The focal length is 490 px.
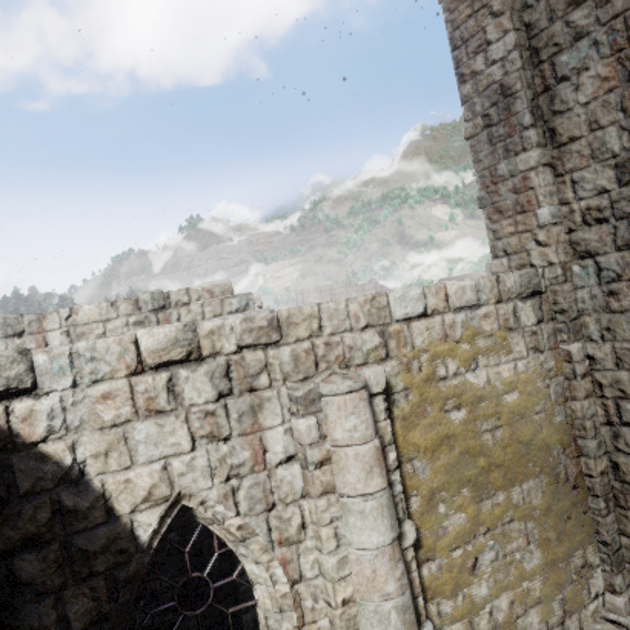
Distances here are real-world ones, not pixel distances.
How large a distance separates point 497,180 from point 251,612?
9.45m

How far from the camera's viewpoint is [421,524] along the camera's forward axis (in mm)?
6844

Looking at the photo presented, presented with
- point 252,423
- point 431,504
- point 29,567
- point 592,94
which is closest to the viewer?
point 29,567

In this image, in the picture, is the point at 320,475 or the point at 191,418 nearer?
the point at 191,418

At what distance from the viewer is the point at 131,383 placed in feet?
16.7

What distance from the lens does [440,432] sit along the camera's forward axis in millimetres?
7173

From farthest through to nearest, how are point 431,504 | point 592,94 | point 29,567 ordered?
point 592,94 → point 431,504 → point 29,567

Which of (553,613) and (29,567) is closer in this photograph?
(29,567)

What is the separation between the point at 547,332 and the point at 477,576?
4.07m

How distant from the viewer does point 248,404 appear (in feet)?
18.8

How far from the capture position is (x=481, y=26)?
8.95m

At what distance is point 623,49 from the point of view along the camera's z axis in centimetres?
749

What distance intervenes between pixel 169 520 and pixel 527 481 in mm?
5696

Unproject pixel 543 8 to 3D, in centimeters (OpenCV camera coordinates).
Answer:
(369, -500, 834)

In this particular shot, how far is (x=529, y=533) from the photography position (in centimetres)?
795

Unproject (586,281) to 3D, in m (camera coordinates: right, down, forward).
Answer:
(4.49, -0.54, 8.55)

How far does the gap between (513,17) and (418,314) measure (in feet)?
18.0

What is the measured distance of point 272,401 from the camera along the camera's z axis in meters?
5.91

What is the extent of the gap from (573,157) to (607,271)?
1.93 m

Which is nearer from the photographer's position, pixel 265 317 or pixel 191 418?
pixel 191 418

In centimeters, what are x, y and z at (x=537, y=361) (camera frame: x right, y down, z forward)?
(364, 79, 841)

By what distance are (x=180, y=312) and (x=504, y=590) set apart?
719cm

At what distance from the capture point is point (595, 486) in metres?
8.62
